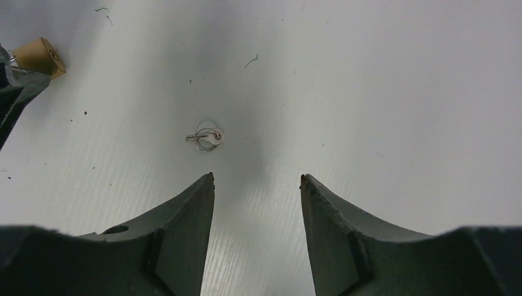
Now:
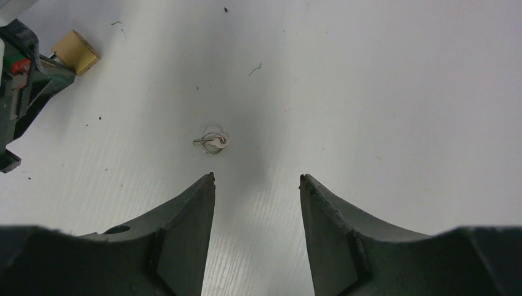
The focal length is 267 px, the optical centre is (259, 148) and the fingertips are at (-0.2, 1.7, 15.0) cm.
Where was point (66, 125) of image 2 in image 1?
[48, 121]
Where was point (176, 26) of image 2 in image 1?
[166, 13]
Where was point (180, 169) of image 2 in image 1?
[173, 166]
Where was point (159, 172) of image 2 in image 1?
[150, 170]
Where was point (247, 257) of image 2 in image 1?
[243, 257]
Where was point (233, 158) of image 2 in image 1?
[229, 155]
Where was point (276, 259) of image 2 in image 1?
[274, 259]
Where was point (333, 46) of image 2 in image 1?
[334, 37]
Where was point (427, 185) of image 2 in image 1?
[426, 183]
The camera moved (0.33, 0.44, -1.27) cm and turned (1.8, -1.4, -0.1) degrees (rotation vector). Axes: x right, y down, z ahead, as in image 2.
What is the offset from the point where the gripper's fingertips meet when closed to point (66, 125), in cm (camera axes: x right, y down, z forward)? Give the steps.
Same point in image 1: (48, 121)
Lens distortion: small
Without the rotation = (48, 121) rotated by (-1.8, 1.4, 0.1) degrees = (59, 130)
Parallax in x = 59 − 66 = -7 px, too small to triangulate
Depth by eye ≈ 24.4 cm
Right of the camera ≈ -17.9 cm
Down from the camera ≈ -2.1 cm
From the fingertips = (right, down, depth) − fingertips = (-17.9, -2.1, 24.4) − (-0.2, 1.7, 15.0) = (-17.7, -3.8, 9.4) cm
Between the fingers? no
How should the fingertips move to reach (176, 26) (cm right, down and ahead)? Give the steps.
Same point in image 1: (166, 13)
Lens distortion: small
Without the rotation = (166, 13) rotated by (-1.8, 1.4, 0.1) degrees = (175, 24)
Parallax in y = 24 − 26 = -2 px, too small to triangulate
Depth by eye ≈ 25.3 cm
Right of the camera ≈ -8.0 cm
Down from the camera ≈ -11.7 cm
From the fingertips = (right, down, depth) − fingertips = (-8.0, -11.7, 25.3) − (-0.2, 1.7, 15.0) = (-7.8, -13.4, 10.3) cm
Between the fingers? no
